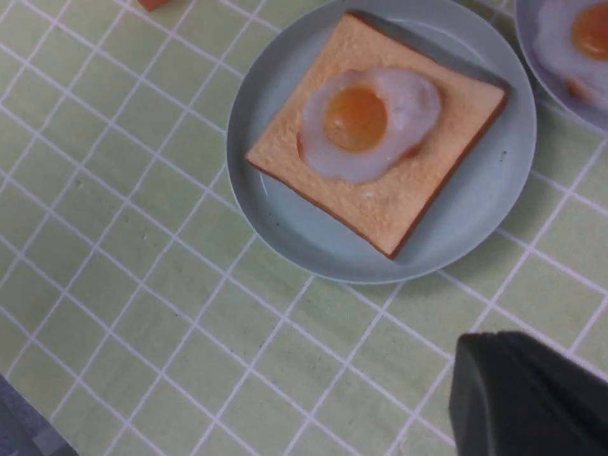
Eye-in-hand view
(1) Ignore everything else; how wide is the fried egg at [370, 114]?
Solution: about 0.086m
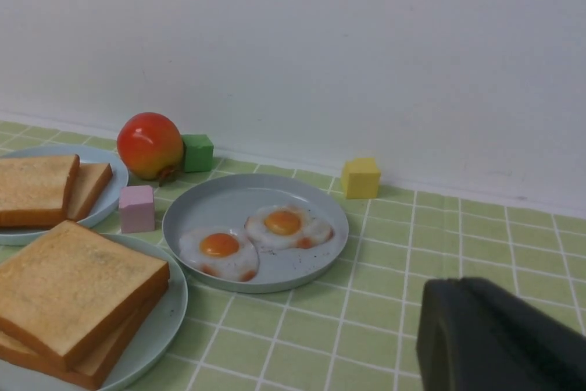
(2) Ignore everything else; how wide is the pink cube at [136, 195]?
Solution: about 0.035m
